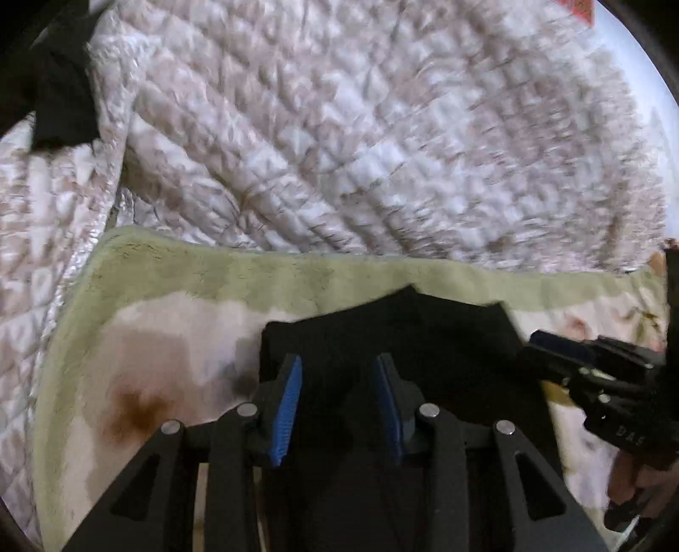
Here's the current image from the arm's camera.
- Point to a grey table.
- I can't spot any grey table.
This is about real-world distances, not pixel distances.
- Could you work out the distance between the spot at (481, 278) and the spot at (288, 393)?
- 25.8 centimetres
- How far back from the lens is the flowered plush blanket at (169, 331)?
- 16.5 centimetres
